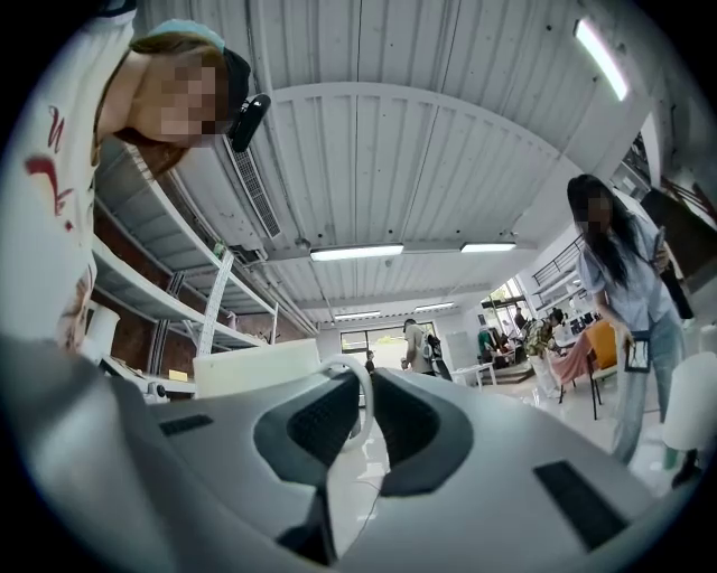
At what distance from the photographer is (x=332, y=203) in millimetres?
1898

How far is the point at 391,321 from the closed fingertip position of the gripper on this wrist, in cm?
568.9

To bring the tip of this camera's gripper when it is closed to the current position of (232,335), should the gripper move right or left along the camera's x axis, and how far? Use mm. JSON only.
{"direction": "left", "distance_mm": 1092}

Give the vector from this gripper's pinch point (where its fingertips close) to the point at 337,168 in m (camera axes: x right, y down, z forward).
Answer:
(-0.261, -1.272, 1.429)

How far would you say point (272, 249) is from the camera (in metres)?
2.445

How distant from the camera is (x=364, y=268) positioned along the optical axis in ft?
10.468

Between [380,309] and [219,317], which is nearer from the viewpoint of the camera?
[219,317]

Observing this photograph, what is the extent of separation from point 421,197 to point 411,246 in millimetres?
800

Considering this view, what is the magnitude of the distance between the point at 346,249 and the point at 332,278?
1.383 m

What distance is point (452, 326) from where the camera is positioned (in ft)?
17.722

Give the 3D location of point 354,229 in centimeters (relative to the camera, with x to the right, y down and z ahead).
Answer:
(-12.7, -79.0, 231.5)

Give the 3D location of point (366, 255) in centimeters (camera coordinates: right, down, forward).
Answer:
(4.4, -40.2, 222.9)

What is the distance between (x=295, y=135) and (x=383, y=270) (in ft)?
8.565

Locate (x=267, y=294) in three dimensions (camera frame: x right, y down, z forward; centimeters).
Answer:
(-173.9, 16.5, 280.3)

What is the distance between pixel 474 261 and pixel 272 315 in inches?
156.49

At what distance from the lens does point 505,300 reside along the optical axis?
5.406m

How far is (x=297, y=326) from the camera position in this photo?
457.9 centimetres

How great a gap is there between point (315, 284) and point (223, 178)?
2.612m

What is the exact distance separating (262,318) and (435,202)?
11.031 ft

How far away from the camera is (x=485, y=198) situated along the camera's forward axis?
1.944 metres

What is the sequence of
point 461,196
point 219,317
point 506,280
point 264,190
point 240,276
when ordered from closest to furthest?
point 264,190, point 219,317, point 461,196, point 240,276, point 506,280

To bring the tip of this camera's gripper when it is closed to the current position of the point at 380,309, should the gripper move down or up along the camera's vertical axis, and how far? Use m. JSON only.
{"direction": "down", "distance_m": 0.645}

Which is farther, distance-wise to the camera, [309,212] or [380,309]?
[380,309]

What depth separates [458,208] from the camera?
2.103m

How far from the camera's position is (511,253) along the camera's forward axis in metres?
3.151

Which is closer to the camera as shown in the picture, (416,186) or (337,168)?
(337,168)

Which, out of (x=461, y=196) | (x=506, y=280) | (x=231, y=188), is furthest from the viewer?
(x=506, y=280)
